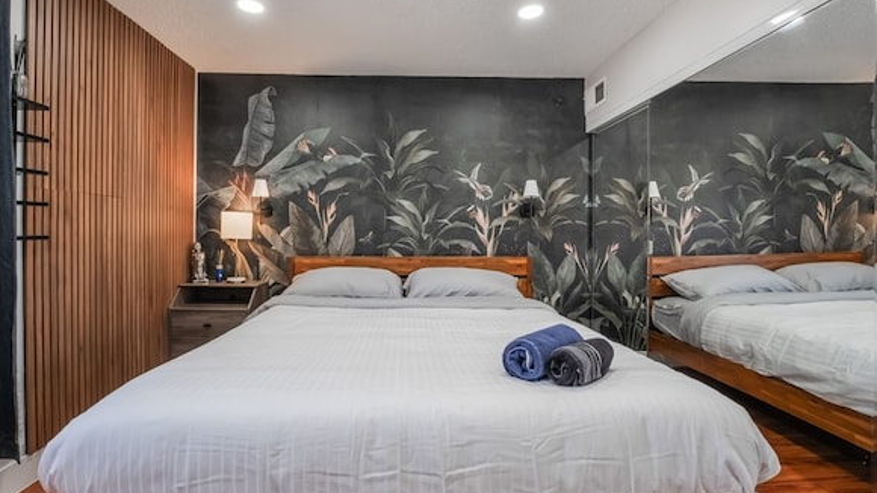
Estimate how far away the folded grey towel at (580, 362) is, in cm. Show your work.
Opposite edges: (546, 372), (614, 355)
Actual size ≈ 21.8 cm
Size in pixels = √((614 - 546)² + (372 - 355)²) = 70 px
Focal length ≈ 490 px
Depth = focal length × actual size / size in pixels = 490 × 21.8 / 70 = 152.6 cm
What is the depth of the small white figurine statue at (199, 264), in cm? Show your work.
Opposite edges: (196, 241), (199, 283)
Actual size ≈ 31.8 cm
Size in pixels = √((199 - 196)² + (283 - 241)²) = 42 px
Depth = focal length × actual size / size in pixels = 490 × 31.8 / 42 = 371.0 cm
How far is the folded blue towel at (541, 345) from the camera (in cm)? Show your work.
Opposite edges: (562, 323), (511, 377)
Actual size ≈ 24.3 cm
Size in pixels = √((562 - 511)² + (377 - 323)²) = 74 px
Depth = focal length × actual size / size in pixels = 490 × 24.3 / 74 = 160.9 cm
